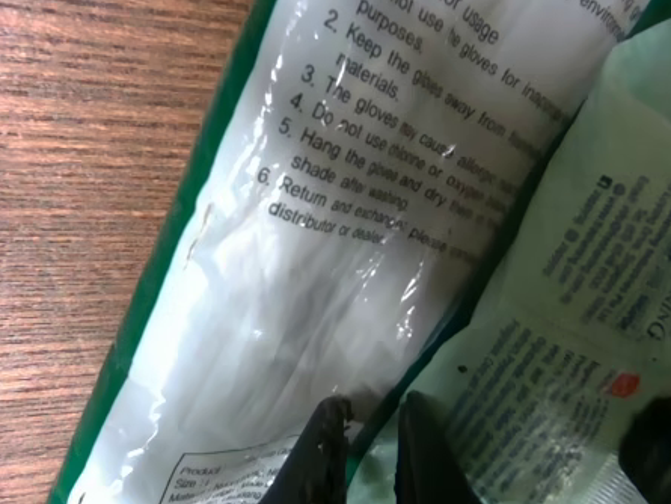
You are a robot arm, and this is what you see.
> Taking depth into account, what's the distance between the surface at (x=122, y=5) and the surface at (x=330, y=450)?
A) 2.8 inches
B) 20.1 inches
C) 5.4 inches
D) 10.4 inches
A) 2.8 inches
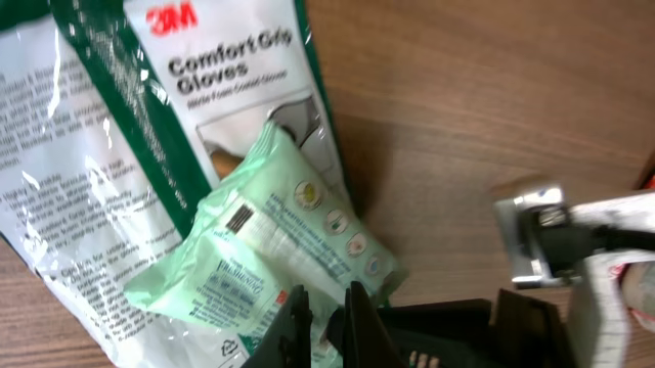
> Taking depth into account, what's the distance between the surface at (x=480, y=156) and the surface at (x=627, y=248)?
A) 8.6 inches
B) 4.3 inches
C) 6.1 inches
B) 4.3 inches
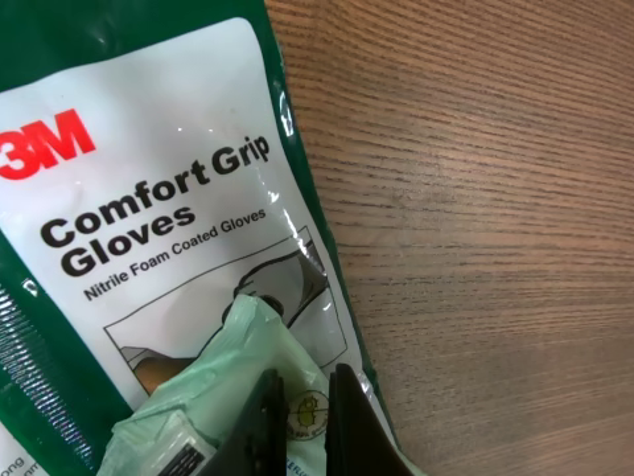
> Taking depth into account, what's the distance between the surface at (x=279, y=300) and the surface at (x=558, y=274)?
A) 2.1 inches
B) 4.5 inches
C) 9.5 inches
B) 4.5 inches
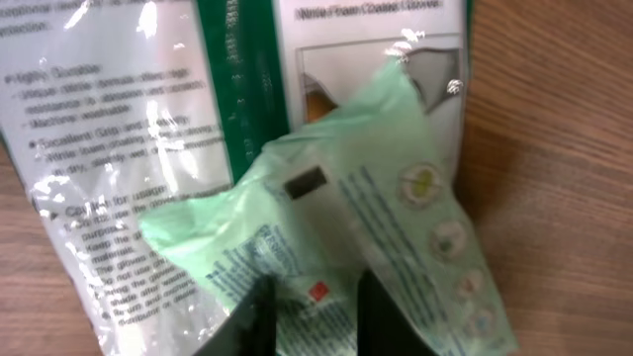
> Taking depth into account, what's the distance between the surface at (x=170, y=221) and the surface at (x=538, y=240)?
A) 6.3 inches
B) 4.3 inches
A) 6.3 inches
